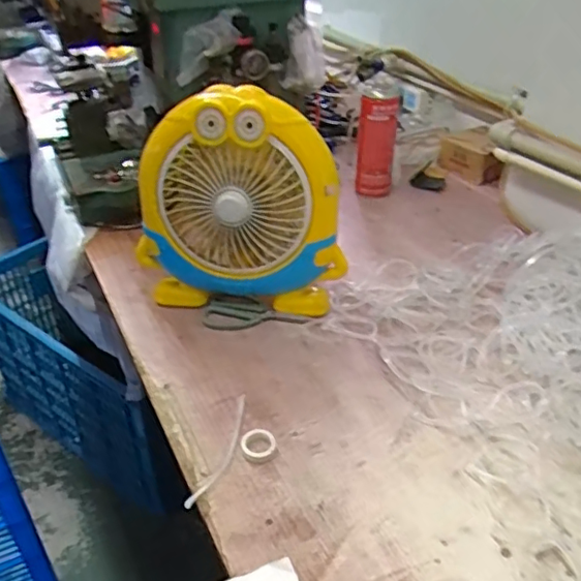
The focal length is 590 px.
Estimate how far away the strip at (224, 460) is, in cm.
58.9
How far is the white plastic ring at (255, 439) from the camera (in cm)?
59.1
